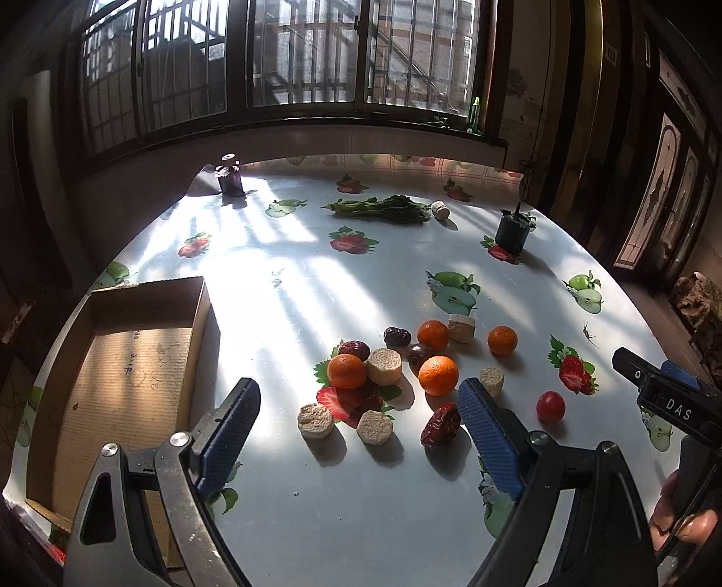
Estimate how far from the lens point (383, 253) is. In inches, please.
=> about 16.0in
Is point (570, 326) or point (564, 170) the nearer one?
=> point (570, 326)
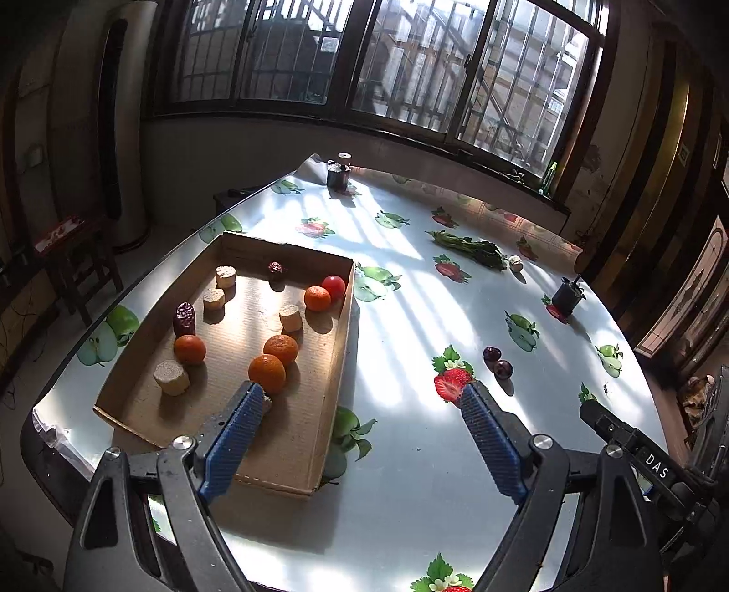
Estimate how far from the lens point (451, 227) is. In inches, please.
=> about 26.7in
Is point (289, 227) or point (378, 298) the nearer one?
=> point (378, 298)
